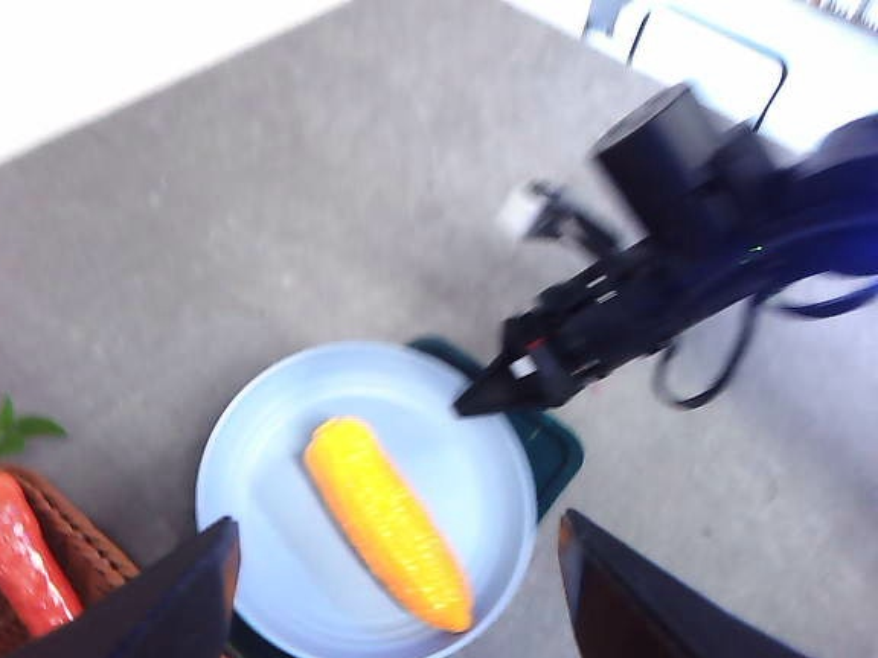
**Question:** how wide is the corn @ column 386, row 523, more than 9 centimetres?
**Answer:** No.

**Question:** I'd like the real length of the corn @ column 386, row 523, please. Measure in cm. Round it.
**Answer:** About 15 centimetres.

**Question:** What's the camera's distance to the corn @ column 386, row 523? Measure in cm. Round it.
**Answer:** About 42 centimetres.

**Question:** what's the real distance the corn @ column 386, row 523 to the carrot @ column 11, row 549
Measure in cm. Round it.
**Answer:** About 20 centimetres.

**Question:** How far does the plate @ column 270, row 503 lie from the point of view of this shot? Measure in cm. Round it.
**Answer:** About 46 centimetres.

